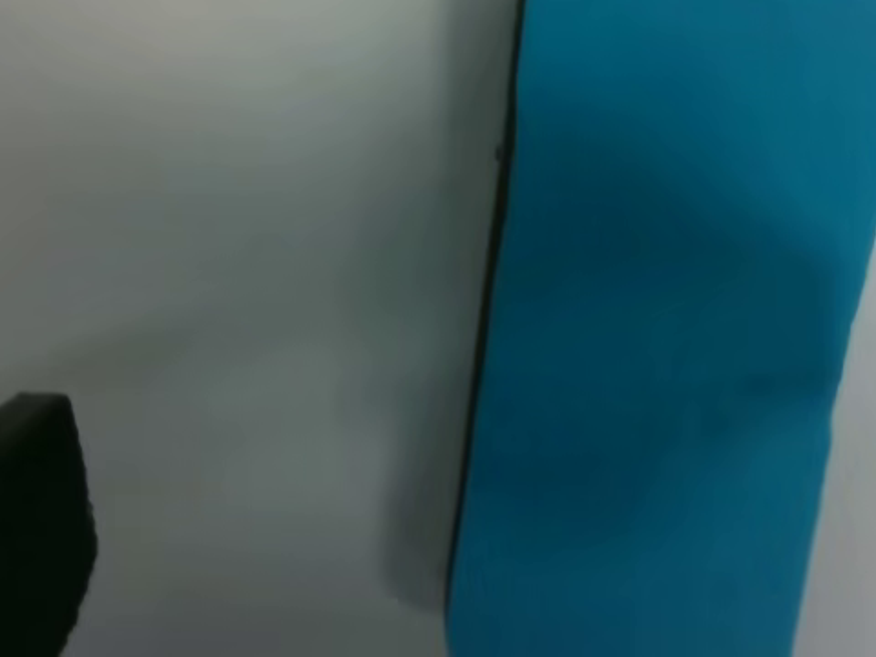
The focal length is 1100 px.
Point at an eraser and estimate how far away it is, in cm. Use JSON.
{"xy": [698, 276], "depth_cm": 13.9}
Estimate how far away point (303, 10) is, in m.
0.14
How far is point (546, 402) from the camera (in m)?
0.14
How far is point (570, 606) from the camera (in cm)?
15.0
